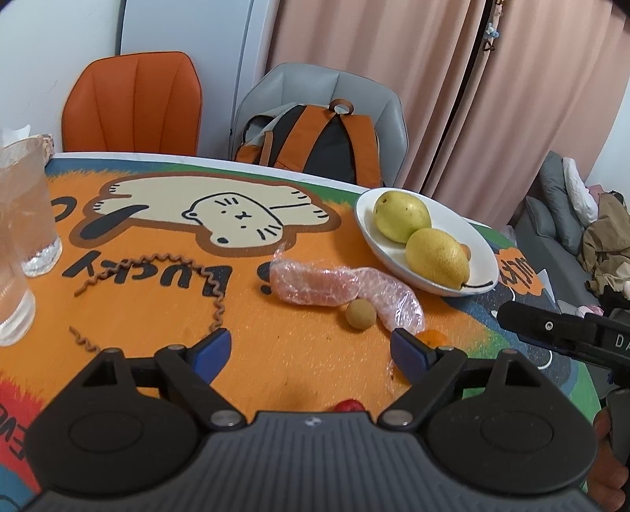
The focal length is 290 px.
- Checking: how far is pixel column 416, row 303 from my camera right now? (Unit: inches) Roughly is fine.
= 10
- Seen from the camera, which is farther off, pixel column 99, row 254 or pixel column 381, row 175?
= pixel column 381, row 175
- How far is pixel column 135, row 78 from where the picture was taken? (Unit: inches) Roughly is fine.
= 27
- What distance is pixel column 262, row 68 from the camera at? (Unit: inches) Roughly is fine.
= 41
